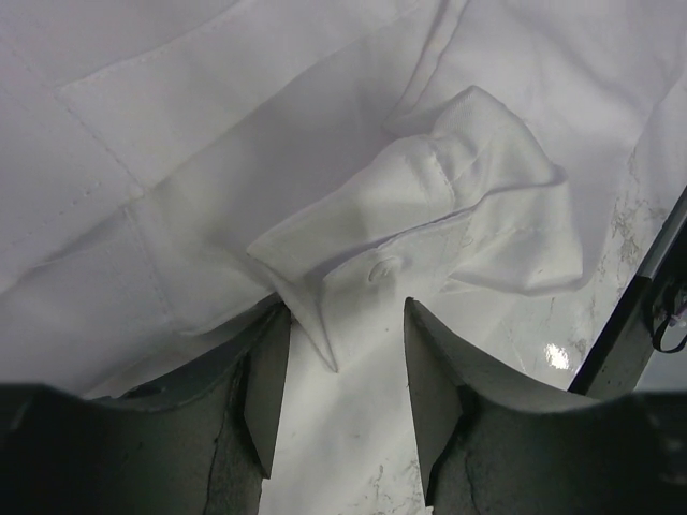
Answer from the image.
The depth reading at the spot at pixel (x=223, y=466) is 2.8 inches.
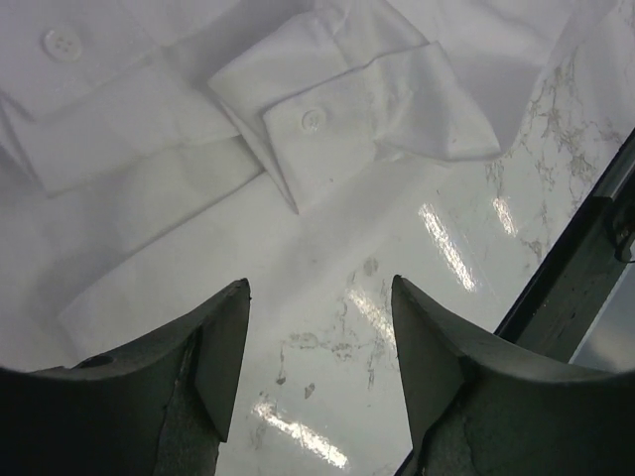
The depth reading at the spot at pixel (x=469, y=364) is 2.8 inches.
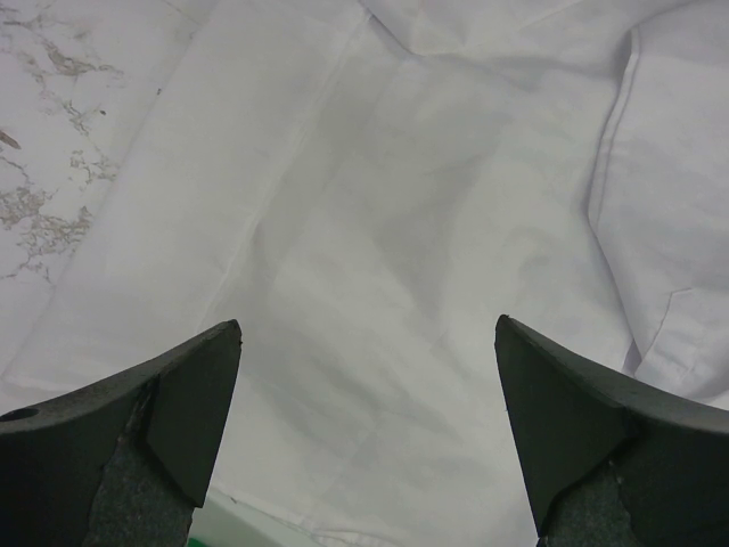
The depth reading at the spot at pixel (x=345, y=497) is 11.7 inches.
